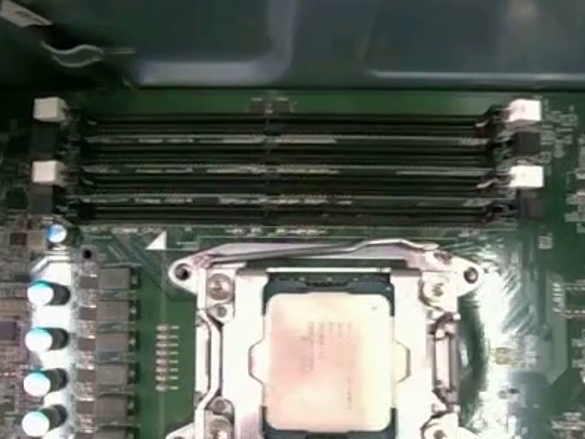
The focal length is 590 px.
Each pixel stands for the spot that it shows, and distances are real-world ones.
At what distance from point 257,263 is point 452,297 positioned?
2.49 inches

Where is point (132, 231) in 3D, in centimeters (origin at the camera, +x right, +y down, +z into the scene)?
(-5.3, 0.4, 19.3)

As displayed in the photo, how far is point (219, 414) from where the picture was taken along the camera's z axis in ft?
0.589

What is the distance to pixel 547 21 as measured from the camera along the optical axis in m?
0.167

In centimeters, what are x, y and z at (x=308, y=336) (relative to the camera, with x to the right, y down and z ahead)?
(0.5, 3.6, 18.1)

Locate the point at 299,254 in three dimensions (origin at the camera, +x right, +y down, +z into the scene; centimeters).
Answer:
(0.2, 1.2, 19.1)

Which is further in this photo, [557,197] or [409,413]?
[557,197]

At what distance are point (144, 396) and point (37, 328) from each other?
0.040m

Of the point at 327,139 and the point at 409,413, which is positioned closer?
the point at 409,413

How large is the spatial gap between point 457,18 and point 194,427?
142 millimetres

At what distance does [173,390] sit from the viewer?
7.23 inches

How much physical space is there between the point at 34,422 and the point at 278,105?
0.129 metres

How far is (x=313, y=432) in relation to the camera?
0.177m

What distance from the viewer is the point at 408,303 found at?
18.6cm

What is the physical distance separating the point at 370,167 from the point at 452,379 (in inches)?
2.89

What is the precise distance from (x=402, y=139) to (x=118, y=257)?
0.102 metres

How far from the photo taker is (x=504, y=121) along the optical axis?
190 millimetres

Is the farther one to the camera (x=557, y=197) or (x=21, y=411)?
(x=557, y=197)

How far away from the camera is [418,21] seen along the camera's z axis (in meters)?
0.166

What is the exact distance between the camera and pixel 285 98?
7.95 inches

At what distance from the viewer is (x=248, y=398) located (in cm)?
17.9
